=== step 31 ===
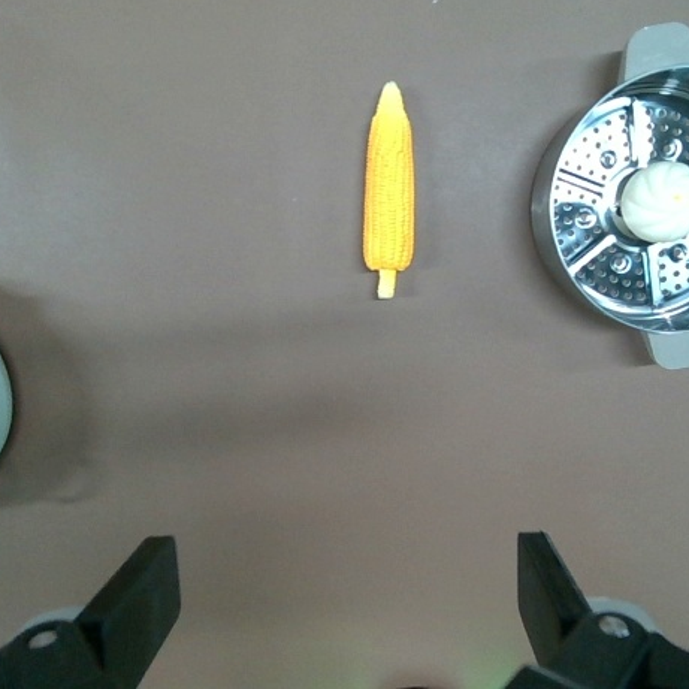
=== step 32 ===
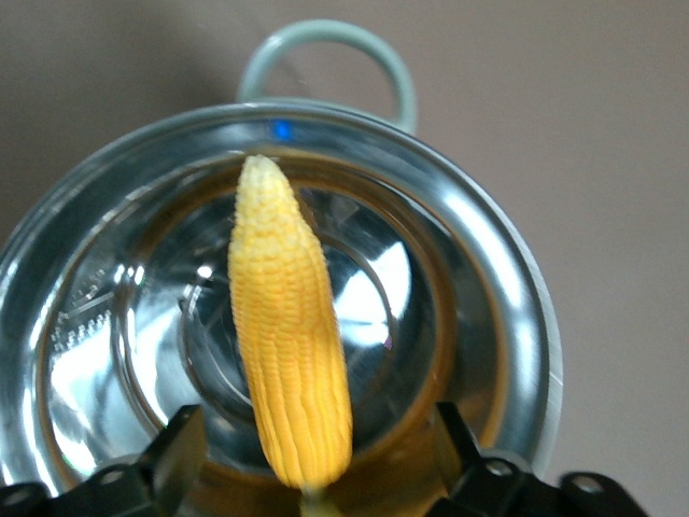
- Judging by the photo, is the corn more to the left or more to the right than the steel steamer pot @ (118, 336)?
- right
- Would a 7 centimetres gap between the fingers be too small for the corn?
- no
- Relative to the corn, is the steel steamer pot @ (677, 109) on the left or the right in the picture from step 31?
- right
